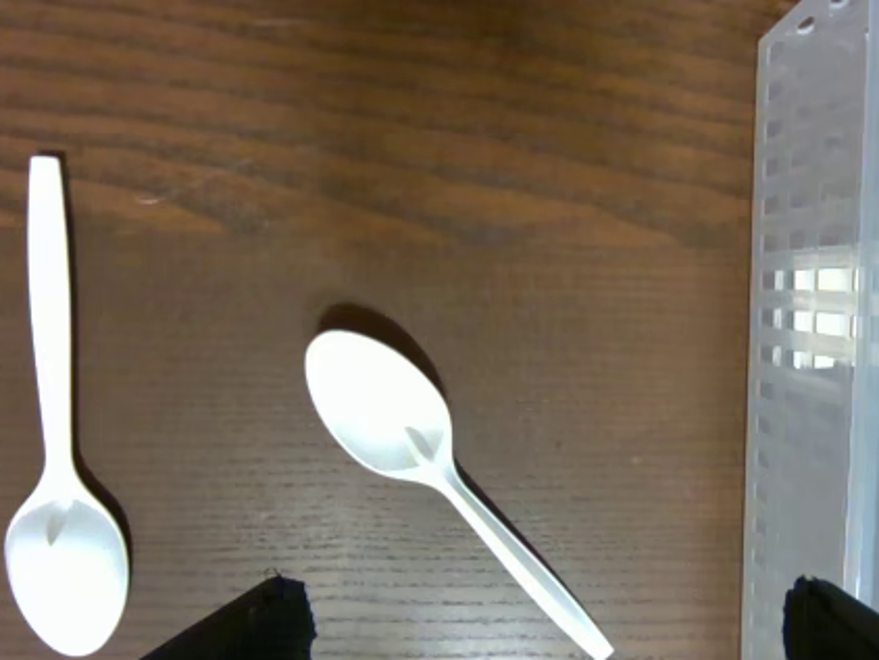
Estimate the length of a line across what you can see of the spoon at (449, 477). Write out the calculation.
Real size ≈ 15.4 cm
Edges: (312, 340), (592, 620)
Apparent size = √((592 - 312)² + (620 - 340)²) = 396 px
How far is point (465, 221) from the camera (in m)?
0.244
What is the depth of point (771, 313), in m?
0.248
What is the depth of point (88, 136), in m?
0.218
